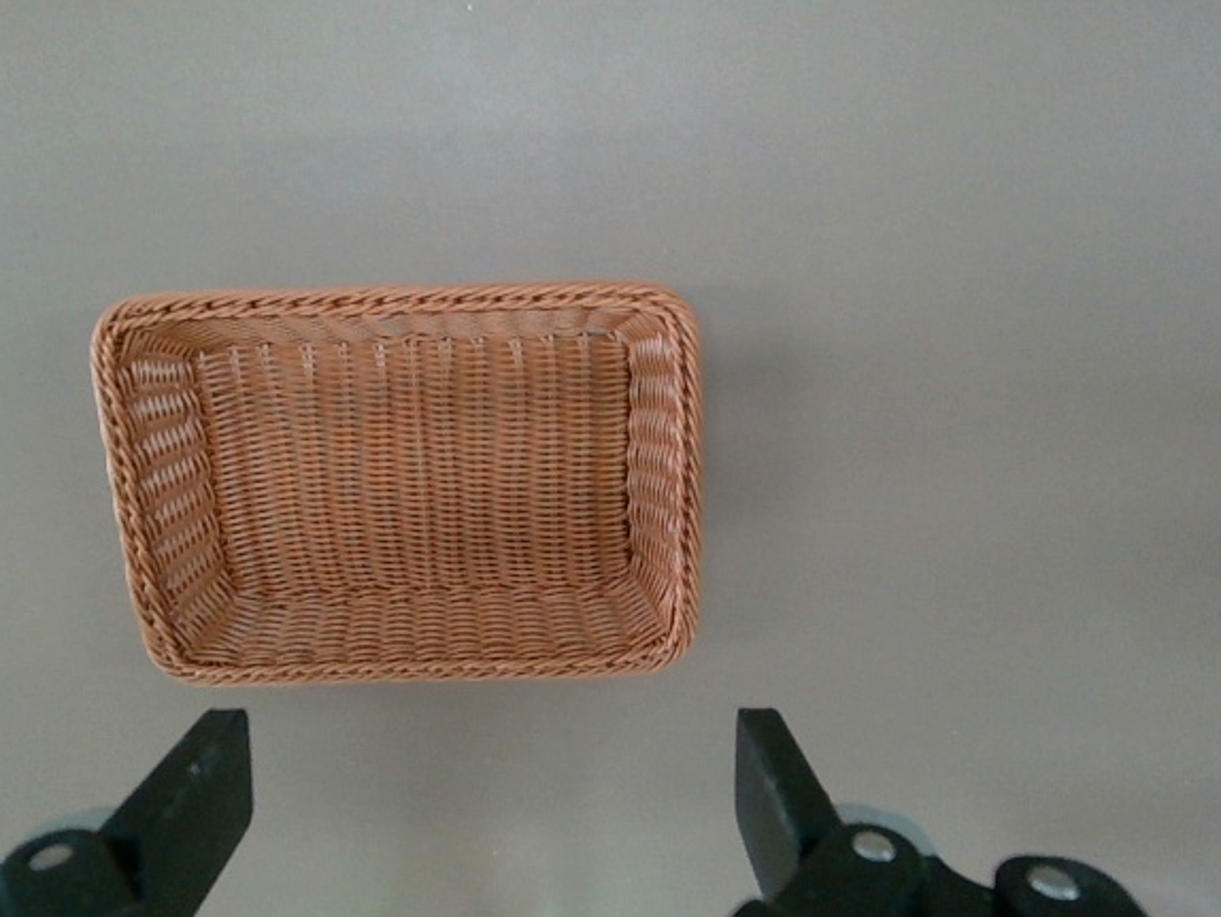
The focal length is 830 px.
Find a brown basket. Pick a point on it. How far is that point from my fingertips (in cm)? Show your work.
Where the fingertips would meet: at (495, 727), depth: about 16.4 cm
Brown basket: at (373, 481), depth: about 53.9 cm
Ahead = object depth - fingertip depth = 53.9 - 16.4 = 37.5 cm
Right of the fingertips: about -10.3 cm
Down from the fingertips: about -1.9 cm
Straight-line distance = sqrt(ahead^2 + right^2 + down^2) = sqrt(37.5^2 + (-10.3)^2 + (-1.9)^2) = 38.9 cm
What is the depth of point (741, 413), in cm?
53.7
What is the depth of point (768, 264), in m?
0.513
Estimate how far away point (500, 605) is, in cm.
54.7
